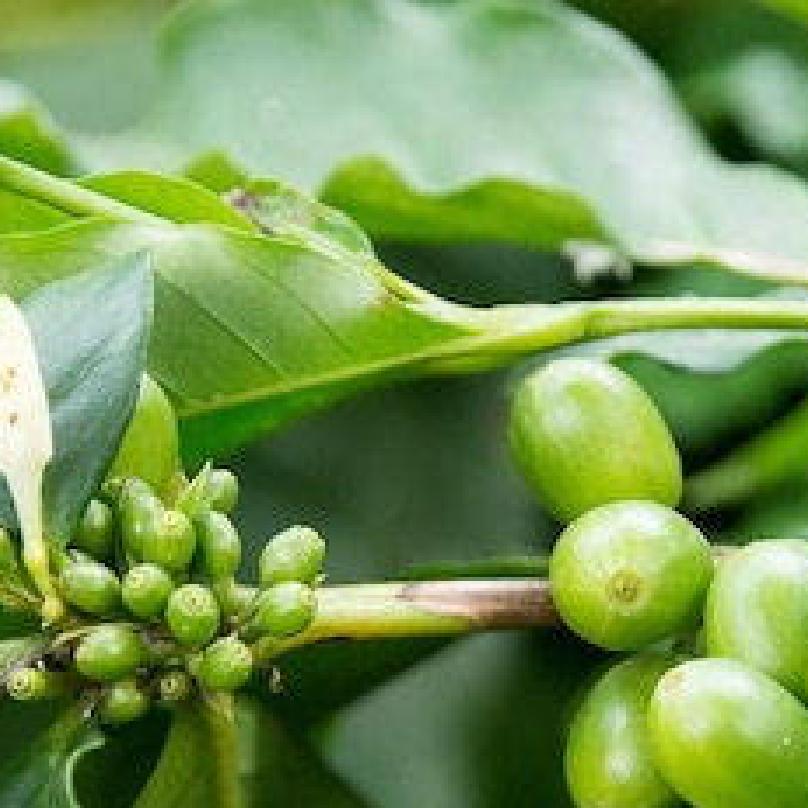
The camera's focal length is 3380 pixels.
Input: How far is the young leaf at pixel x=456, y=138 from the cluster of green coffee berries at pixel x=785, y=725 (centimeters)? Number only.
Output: 13.0
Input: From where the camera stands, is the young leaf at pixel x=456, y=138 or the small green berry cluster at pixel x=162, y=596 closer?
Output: small green berry cluster
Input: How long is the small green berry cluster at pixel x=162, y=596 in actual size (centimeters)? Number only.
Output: 2.6
